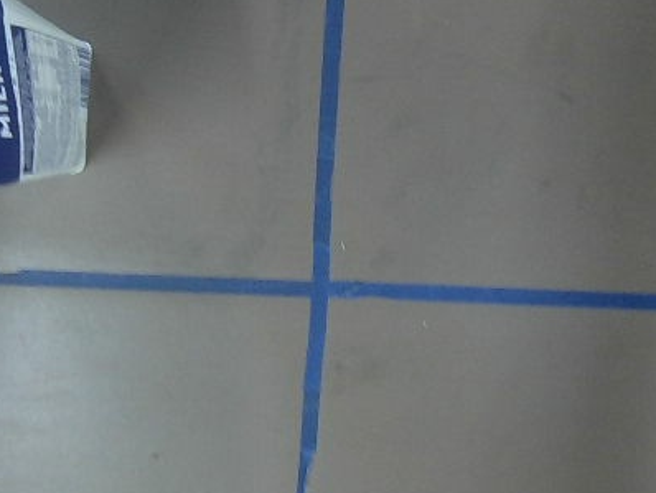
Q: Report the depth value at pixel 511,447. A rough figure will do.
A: About 469mm.
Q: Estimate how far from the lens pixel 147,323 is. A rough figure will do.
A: About 442mm.
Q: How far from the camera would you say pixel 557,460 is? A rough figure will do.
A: About 473mm.
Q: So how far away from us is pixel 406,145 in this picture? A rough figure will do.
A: About 436mm.
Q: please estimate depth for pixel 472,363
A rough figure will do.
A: About 459mm.
